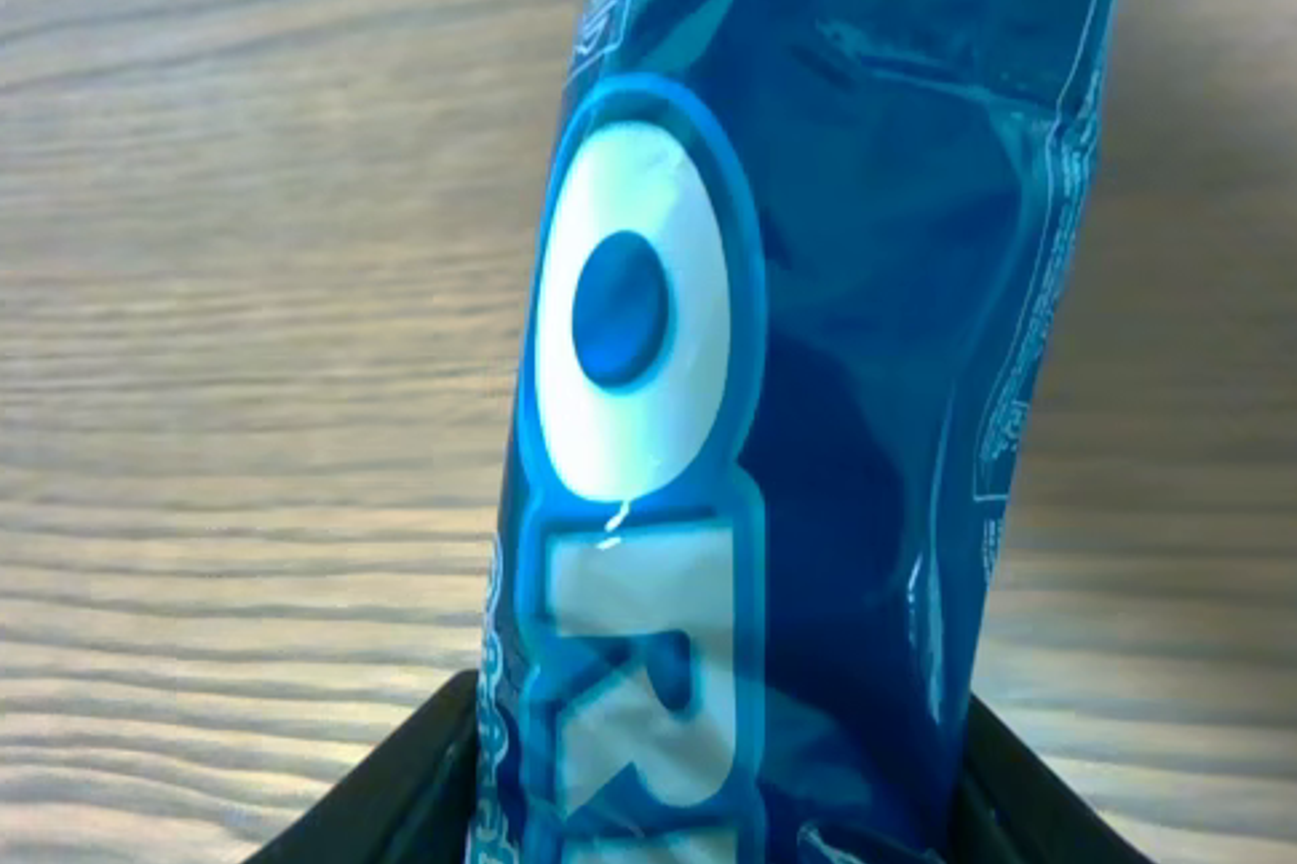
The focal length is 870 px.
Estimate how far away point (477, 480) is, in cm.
19.7
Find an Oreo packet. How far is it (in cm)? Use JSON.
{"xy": [824, 159], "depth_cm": 6.2}
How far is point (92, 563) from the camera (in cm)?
21.0
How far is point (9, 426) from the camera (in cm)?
21.8
